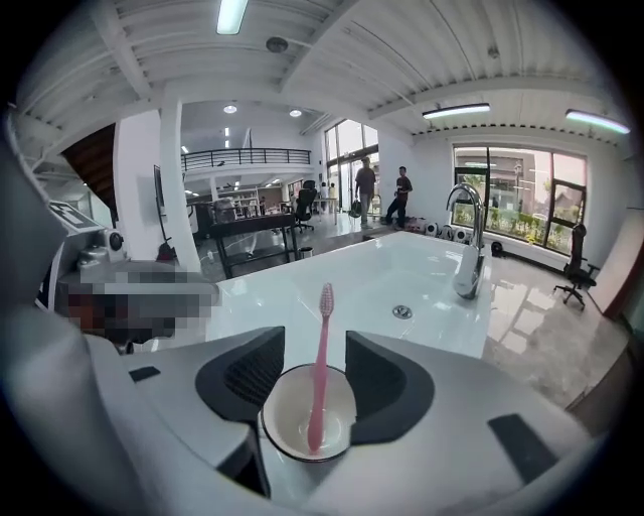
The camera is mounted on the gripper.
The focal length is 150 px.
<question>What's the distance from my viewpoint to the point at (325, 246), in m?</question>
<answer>About 2.72 m.</answer>
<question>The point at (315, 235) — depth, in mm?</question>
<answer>Maybe 2956 mm.</answer>
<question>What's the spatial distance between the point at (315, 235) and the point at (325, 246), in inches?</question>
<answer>approx 15 in</answer>
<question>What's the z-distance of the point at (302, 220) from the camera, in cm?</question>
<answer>317 cm, roughly.</answer>
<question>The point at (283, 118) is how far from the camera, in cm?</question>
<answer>About 495 cm.</answer>
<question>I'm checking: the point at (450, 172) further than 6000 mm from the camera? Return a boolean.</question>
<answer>False</answer>
